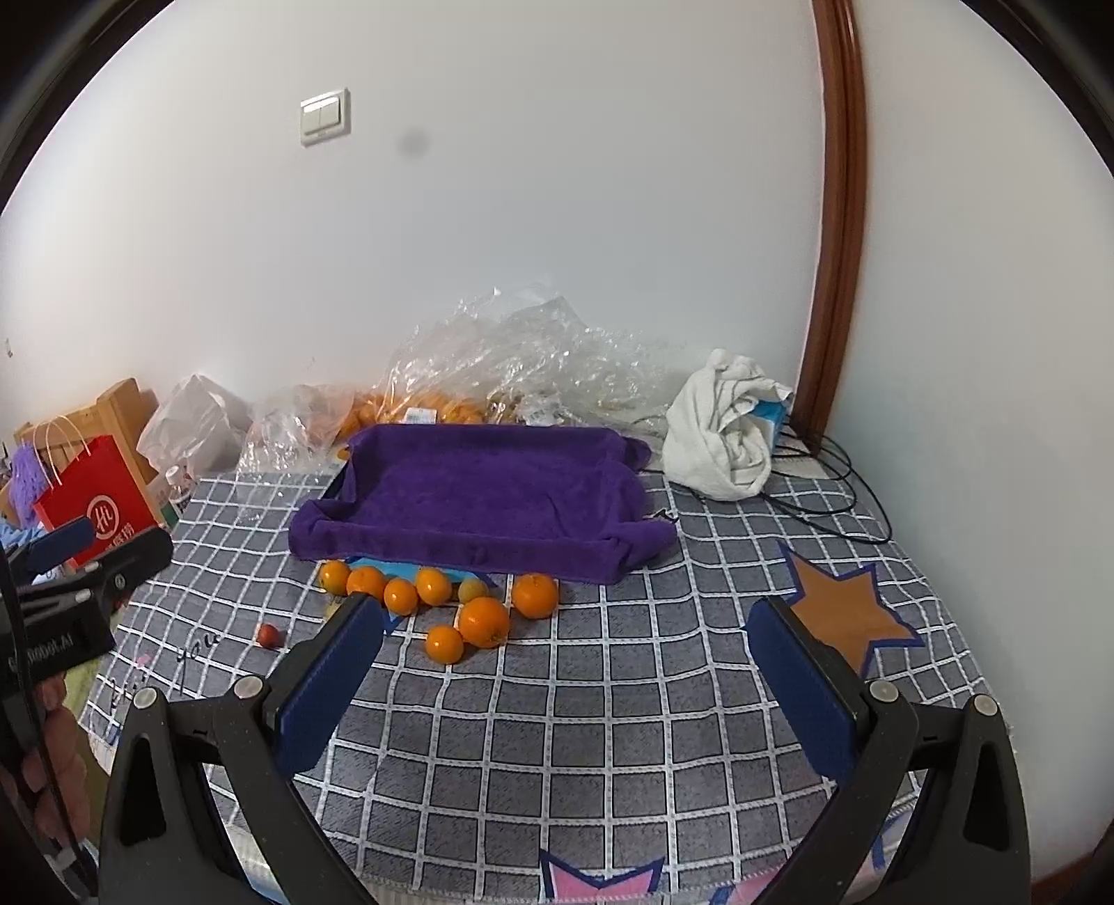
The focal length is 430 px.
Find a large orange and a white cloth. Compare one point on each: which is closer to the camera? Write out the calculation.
Large orange: at (481, 620), depth ~ 31.7 cm
White cloth: at (717, 450), depth ~ 45.5 cm
Compare the depths: 31.7 < 45.5
Closer to the camera: large orange
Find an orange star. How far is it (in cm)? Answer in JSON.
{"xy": [844, 614], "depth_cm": 33.1}
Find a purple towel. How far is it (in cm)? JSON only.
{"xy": [489, 498], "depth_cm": 48.1}
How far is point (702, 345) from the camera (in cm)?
64.8
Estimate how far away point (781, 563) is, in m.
0.390
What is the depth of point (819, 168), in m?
0.461
